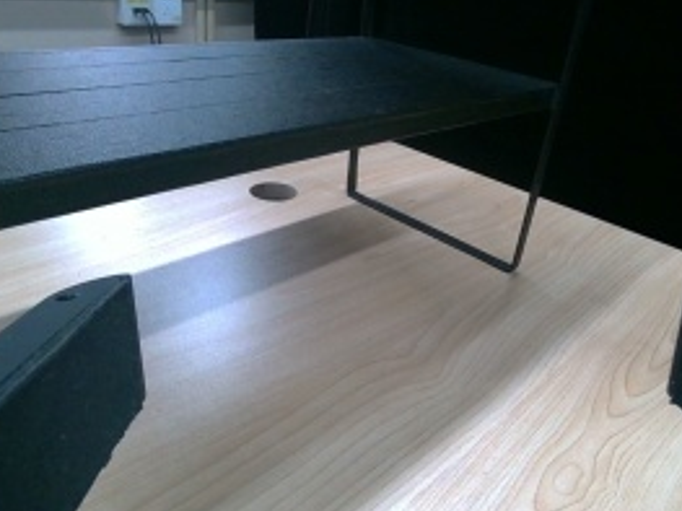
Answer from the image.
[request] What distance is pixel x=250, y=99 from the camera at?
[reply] Roughly 29.1 centimeters
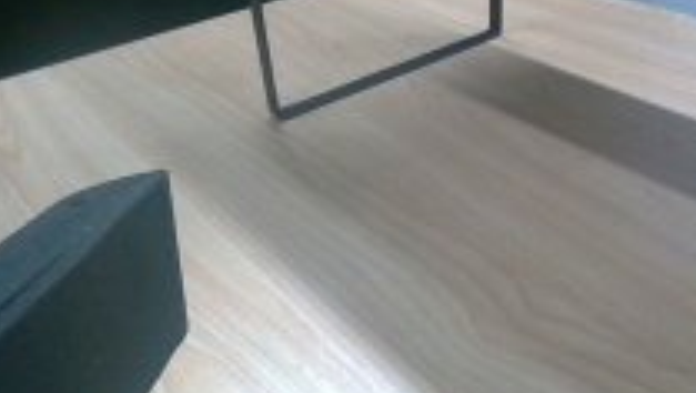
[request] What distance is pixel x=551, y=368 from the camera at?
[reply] Roughly 37.3 centimeters
